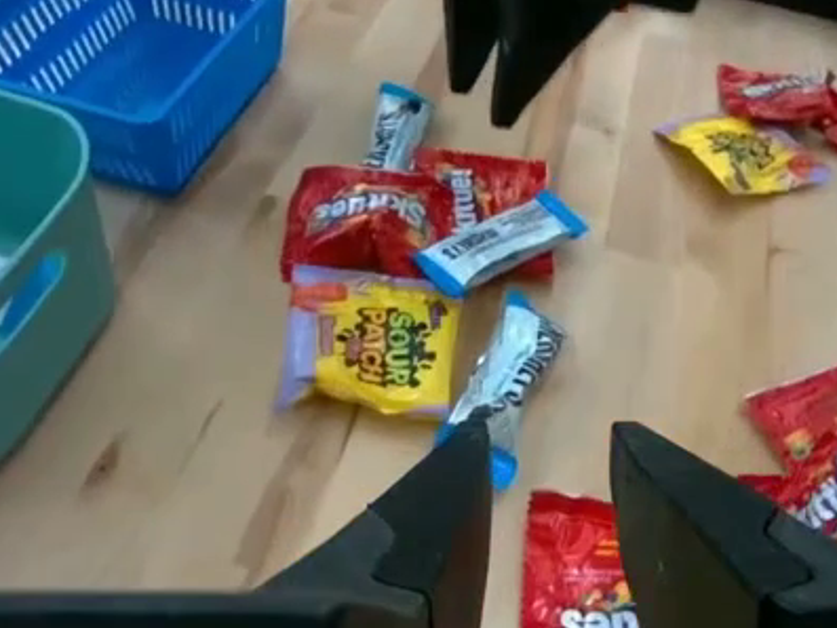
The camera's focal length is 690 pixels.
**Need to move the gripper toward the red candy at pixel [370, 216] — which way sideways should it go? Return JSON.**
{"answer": "left"}

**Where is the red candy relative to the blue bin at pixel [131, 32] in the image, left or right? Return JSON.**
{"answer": "right"}

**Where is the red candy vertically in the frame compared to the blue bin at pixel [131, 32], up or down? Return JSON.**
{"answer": "down"}

